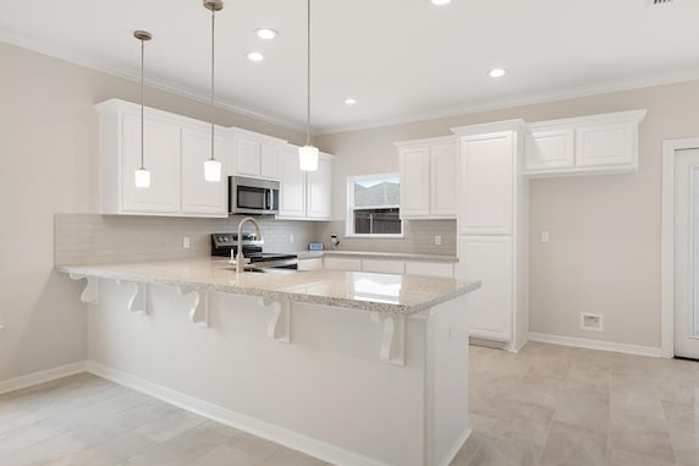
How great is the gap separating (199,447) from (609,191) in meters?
4.33

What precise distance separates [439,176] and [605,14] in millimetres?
2279

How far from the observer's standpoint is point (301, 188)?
5654 millimetres

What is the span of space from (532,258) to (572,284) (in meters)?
0.47

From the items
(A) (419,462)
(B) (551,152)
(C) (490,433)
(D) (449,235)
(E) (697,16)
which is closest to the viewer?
(A) (419,462)

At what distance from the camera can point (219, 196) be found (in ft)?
14.8

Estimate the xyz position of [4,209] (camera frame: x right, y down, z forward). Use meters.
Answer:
(-2.57, -0.17, 3.15)

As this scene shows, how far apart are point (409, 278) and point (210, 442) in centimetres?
151

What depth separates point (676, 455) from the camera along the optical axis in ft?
7.72

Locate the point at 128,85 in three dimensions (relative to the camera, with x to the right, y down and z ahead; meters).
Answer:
(-2.05, -1.37, 3.96)

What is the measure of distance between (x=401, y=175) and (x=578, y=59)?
2155mm

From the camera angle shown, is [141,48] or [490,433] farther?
[141,48]

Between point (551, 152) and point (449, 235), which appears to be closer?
point (551, 152)

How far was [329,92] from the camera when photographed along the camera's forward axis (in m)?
4.62

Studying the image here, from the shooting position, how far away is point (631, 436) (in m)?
2.57

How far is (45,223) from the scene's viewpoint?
3.39 m

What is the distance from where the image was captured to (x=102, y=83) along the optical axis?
12.3ft

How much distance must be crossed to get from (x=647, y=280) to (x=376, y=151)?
3.39 meters

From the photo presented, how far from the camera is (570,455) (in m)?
2.35

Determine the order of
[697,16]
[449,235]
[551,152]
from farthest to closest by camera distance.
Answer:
[449,235]
[551,152]
[697,16]

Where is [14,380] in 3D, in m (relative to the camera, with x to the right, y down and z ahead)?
(-2.58, 1.14, 3.23)

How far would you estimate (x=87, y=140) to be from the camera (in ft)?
12.0

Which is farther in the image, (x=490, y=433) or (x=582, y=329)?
(x=582, y=329)
